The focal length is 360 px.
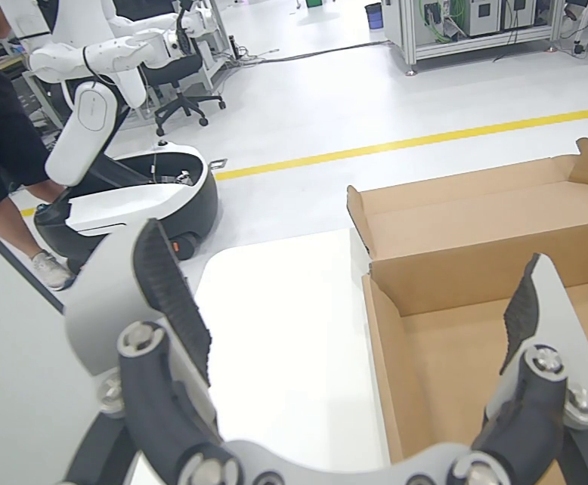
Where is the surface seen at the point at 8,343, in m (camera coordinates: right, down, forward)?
(-0.363, 0.128, 0.492)

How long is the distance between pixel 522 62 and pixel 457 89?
2.093ft

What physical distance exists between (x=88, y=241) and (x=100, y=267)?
5.426 ft

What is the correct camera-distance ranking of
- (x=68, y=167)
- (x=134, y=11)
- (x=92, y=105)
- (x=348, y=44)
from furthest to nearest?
(x=348, y=44)
(x=134, y=11)
(x=68, y=167)
(x=92, y=105)

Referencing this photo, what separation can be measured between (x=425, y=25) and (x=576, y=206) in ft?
9.191

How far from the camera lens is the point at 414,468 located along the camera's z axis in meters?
0.060

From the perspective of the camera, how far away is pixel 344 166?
76.69 inches

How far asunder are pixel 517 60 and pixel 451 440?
120.99 inches

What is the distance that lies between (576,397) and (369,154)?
201.0cm

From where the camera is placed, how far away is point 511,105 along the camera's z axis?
6.628 ft

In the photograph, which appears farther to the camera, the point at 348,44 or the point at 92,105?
the point at 348,44

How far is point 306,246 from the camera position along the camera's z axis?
48.3 centimetres

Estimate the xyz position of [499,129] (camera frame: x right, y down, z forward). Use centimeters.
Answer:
(113.3, -62.7, 185.7)

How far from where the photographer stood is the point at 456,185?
524mm

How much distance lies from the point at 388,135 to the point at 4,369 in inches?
79.82

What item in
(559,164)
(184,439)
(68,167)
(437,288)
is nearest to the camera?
(184,439)

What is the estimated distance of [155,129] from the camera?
3.019 m

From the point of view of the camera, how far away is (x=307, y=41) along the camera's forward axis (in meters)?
3.971

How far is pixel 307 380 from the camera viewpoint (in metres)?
0.341

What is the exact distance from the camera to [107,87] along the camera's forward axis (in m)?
1.337

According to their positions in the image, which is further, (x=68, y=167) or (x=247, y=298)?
(x=68, y=167)

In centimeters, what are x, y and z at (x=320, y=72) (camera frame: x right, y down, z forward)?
(22.7, -150.8, 318.6)

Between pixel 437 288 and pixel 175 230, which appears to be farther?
pixel 175 230
